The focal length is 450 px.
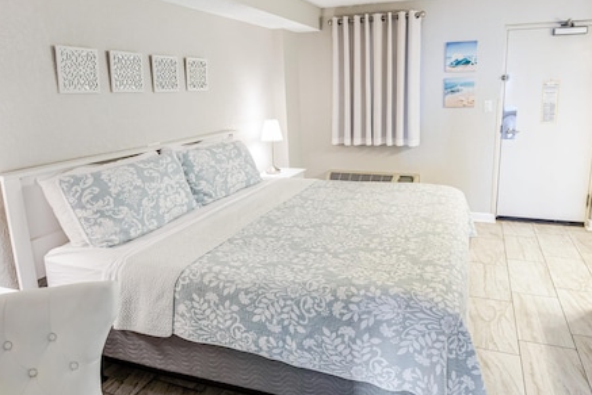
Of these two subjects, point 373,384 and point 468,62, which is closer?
point 373,384

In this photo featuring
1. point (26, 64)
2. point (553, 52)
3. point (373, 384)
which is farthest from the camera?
point (553, 52)

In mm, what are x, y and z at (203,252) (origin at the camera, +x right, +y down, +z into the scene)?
(-447, 271, 2247)

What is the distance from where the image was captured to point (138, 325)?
2116mm

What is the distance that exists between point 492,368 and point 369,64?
3.42 meters

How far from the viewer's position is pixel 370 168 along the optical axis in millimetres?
5150

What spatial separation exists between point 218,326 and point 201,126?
2174 millimetres

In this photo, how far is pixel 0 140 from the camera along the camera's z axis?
2.31 meters

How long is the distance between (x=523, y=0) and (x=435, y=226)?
9.94 ft

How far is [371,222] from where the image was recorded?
2.64m

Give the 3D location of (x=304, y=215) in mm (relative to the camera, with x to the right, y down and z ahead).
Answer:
(57, 117, 2845)

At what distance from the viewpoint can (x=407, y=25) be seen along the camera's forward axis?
456 centimetres

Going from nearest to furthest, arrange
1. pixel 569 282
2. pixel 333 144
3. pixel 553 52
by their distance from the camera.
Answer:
pixel 569 282
pixel 553 52
pixel 333 144

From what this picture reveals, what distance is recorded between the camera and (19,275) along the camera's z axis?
234cm

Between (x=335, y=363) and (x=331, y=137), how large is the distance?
12.3ft

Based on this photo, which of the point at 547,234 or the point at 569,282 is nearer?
the point at 569,282

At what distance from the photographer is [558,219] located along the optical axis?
4529mm

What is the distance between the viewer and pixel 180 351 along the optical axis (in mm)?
2135

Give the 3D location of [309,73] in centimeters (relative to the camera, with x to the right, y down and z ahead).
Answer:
(17, -142, 518)

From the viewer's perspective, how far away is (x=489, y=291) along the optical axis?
3103 mm

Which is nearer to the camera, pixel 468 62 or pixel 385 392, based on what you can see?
pixel 385 392

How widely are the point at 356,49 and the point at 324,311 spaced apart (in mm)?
3687

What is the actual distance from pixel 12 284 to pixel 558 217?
472 cm
